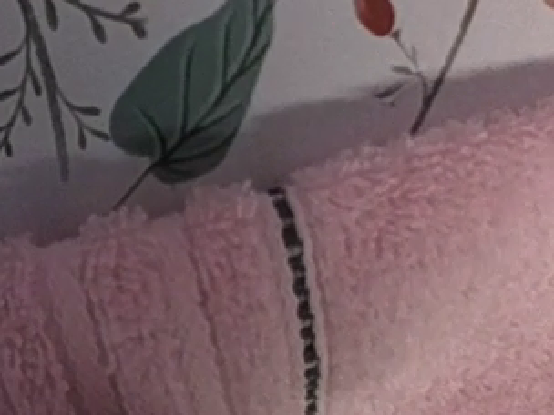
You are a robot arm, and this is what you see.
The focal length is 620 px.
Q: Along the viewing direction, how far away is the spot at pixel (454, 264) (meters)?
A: approximately 0.103 meters
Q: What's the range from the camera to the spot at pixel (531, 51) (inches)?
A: approximately 3.7 inches
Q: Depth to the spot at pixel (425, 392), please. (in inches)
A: approximately 4.4 inches
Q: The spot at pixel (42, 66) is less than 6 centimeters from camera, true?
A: no
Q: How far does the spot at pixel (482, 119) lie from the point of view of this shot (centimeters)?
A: approximately 9.5 centimeters
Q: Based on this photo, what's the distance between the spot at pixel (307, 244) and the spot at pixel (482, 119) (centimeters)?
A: approximately 3.4 centimeters
